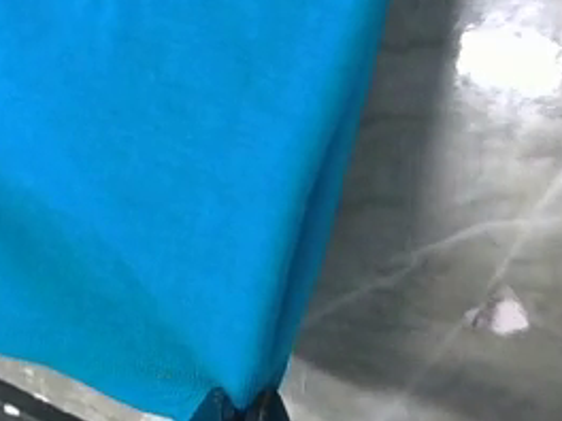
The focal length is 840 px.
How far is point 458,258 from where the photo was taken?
14.5 cm

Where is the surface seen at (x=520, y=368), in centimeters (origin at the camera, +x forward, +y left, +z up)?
(14.5, -4.2, -2.8)

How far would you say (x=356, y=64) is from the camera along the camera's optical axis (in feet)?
0.43

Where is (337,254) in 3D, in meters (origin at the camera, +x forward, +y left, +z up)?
(0.157, -0.011, -0.008)

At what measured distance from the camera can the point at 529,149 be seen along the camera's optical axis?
132mm

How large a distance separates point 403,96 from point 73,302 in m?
0.08

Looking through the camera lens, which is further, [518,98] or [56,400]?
[56,400]

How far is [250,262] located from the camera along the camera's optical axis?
145 millimetres

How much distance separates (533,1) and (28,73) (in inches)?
3.55

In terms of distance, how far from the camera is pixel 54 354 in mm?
183

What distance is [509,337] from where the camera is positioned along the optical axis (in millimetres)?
144

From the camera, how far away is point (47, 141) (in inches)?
6.36

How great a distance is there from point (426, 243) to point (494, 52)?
3.5 centimetres

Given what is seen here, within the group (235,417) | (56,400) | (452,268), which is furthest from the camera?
(56,400)

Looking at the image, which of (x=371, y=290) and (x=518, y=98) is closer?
(x=518, y=98)

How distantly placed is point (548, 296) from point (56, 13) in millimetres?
98

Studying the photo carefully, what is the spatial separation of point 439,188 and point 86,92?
2.57 inches

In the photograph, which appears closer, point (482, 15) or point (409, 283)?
point (482, 15)

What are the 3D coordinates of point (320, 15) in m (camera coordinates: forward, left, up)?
(0.129, -0.006, 0.029)

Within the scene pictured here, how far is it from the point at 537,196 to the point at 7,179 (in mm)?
102

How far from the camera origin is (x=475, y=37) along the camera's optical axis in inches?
5.14

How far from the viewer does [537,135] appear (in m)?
0.13

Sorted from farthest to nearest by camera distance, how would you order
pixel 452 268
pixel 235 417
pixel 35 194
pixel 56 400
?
pixel 56 400, pixel 35 194, pixel 452 268, pixel 235 417
